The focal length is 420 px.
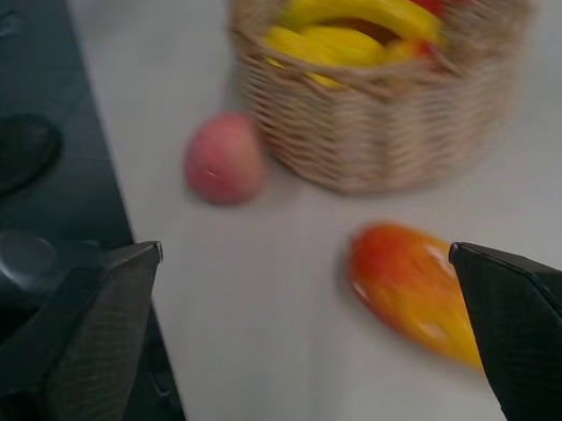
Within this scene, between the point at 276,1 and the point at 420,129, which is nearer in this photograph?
the point at 420,129

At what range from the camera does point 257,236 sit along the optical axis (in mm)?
308

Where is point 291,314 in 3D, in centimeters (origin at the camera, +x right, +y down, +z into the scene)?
(0.7, 6.7, 26.9)

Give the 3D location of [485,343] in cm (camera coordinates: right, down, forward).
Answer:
(4.4, 2.8, 8.9)

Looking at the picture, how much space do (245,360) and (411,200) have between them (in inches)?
6.17

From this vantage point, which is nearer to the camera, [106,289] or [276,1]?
[106,289]

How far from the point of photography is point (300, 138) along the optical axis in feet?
0.962

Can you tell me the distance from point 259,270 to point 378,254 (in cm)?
9.1

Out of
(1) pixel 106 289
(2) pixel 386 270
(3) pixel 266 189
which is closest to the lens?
(1) pixel 106 289

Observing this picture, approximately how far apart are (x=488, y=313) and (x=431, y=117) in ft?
0.578

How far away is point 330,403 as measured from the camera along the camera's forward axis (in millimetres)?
235

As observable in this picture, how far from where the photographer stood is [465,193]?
11.61 inches

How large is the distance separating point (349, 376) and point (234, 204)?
152 millimetres

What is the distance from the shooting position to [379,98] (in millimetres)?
232

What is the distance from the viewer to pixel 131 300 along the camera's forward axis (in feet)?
0.275

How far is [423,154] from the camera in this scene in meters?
0.265

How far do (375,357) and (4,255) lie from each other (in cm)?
43.4

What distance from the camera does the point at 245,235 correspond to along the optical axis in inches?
12.24

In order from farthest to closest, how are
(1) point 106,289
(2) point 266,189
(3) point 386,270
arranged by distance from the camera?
(2) point 266,189
(3) point 386,270
(1) point 106,289

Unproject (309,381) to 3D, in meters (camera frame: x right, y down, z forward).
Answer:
(0.017, 0.100, 0.244)

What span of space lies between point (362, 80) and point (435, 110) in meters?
0.048

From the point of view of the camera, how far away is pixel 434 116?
0.242 metres

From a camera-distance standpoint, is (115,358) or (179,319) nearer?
(115,358)
